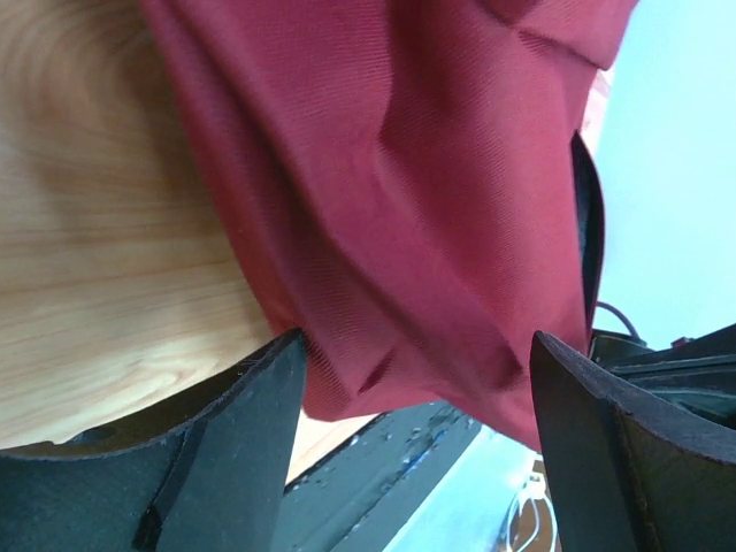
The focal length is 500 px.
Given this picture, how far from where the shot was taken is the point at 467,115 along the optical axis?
0.127 m

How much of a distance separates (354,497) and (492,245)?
21.5 centimetres

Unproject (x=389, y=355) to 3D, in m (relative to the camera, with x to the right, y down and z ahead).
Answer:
(0.007, 0.024, 0.152)

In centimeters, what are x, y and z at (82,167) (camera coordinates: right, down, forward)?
(-6.9, -2.6, 12.7)

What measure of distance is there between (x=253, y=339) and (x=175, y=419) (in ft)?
0.356

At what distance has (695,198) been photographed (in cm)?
65.2

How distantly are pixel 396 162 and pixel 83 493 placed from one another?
0.345 feet

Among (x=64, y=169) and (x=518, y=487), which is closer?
(x=64, y=169)

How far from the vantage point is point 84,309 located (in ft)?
0.449

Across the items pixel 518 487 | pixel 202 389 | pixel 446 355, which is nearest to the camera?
pixel 202 389

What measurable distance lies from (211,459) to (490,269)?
0.306 feet

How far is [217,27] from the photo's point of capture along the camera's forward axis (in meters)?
0.109

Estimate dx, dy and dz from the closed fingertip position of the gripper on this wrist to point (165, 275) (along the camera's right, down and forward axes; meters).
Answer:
(-0.075, -0.019, 0.005)

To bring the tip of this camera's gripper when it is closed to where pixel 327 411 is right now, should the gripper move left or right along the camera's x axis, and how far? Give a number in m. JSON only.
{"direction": "left", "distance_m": 0.027}

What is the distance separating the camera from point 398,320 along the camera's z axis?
0.143m

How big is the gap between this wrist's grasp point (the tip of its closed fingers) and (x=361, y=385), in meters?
0.023

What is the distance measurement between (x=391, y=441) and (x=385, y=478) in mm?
27

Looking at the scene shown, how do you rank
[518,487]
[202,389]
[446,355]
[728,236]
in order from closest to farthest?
[202,389] → [446,355] → [728,236] → [518,487]

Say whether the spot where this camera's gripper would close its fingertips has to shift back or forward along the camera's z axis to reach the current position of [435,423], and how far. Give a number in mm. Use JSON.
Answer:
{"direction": "forward", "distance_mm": 234}

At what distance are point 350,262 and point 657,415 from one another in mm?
81

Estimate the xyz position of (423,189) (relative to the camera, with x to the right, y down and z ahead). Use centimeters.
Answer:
(1.6, -2.4, 13.8)

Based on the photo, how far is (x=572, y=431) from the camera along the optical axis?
10.2 centimetres

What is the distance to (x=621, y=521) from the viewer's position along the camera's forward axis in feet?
0.250

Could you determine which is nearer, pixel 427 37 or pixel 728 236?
pixel 427 37

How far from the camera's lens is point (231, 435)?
0.091m

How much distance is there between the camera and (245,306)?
185 mm

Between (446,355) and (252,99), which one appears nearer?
(252,99)
